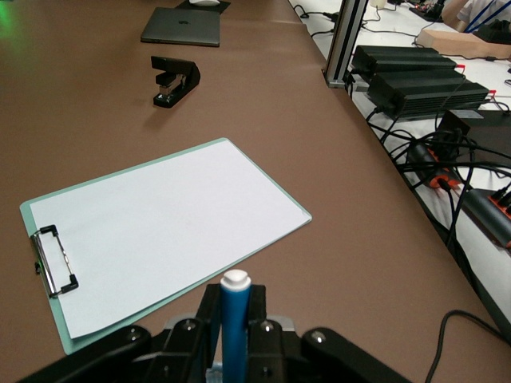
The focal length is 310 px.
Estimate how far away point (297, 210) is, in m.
0.43
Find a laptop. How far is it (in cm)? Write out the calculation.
Location: (171, 25)
Endpoints: (147, 24), (218, 28)
Size in pixels = √((218 - 147)² + (28 - 24)²) = 71 px
Real size ≈ 20.9 cm
Distance from the camera = focal length × real size / size in pixels = 310 × 20.9 / 71 = 91.3 cm
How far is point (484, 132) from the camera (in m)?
0.51
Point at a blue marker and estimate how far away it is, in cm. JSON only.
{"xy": [235, 283], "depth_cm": 14.9}
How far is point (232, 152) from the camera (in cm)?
51.2
